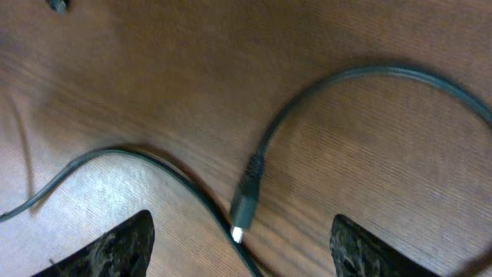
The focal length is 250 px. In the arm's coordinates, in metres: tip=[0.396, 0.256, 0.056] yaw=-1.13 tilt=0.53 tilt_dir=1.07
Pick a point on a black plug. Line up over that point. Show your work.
Black plug: pixel (244, 200)
Going straight down, the gripper lands at: (277, 192)
Gap right in the picture: about -0.017 m
Gap up in the picture: about -0.002 m
Picture right, in the arm's axes = (cos(yaw), sin(yaw)) = (cos(-1.13), sin(-1.13)) = (0.427, -0.904)
Picture up, in the arm's axes = (-sin(yaw), cos(yaw)) = (0.904, 0.427)
Move = gap right * picture right + gap up * picture up = -0.017 * (0.427, -0.904) + (-0.002) * (0.904, 0.427) = (-0.009, 0.015) m
Goal = tip + move = (0.396, 0.256) + (-0.009, 0.015) = (0.387, 0.271) m
Distance to move = sqrt((-0.009)^2 + 0.015^2) = 0.017 m
Lined up to begin with (within 0.02 m)? 0.017 < 0.02, so yes
